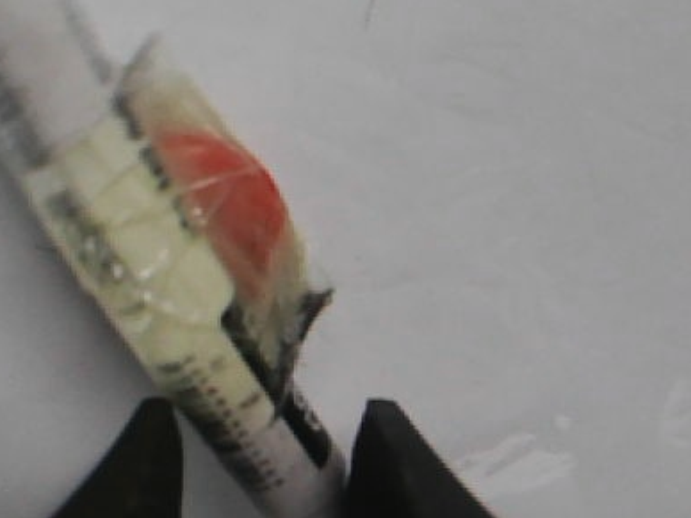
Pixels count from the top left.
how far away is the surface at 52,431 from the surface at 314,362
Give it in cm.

Around 4.2cm, point to point.

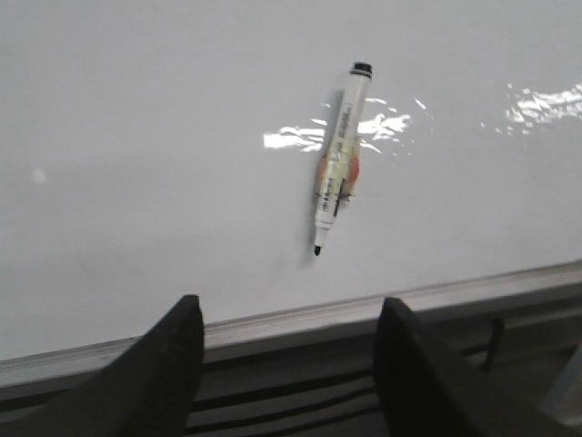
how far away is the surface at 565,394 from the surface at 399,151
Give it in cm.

Around 47.9cm, point to point.

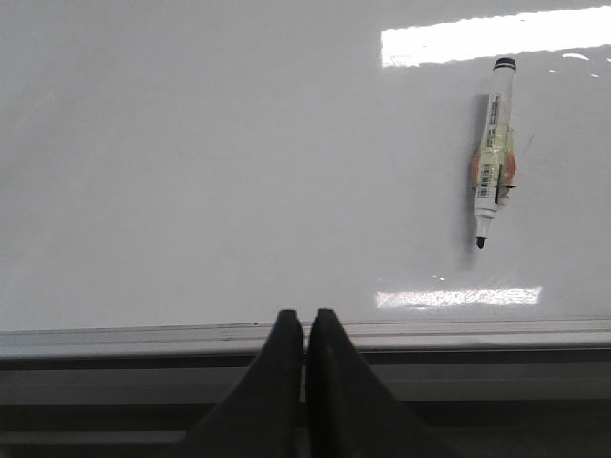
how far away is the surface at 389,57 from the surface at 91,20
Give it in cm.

Around 25.4cm, point to point.

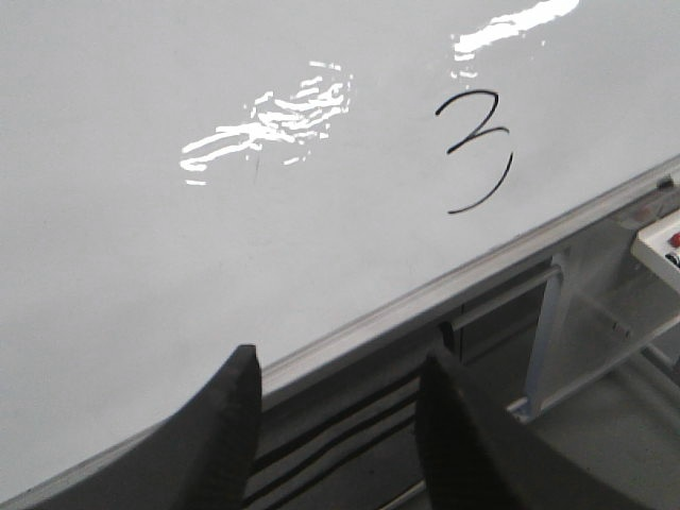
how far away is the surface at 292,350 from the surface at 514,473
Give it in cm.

Around 30.5cm, point to point.

